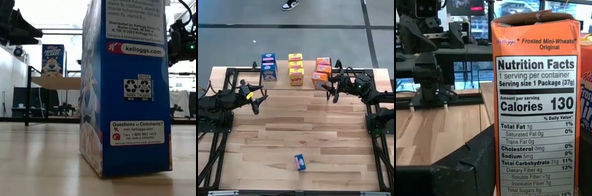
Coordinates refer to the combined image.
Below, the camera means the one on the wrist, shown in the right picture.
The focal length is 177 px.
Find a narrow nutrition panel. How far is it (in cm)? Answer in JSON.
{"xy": [535, 135], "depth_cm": 7.9}
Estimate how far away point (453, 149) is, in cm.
42.1
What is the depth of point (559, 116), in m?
0.078
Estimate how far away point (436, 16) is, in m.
0.398
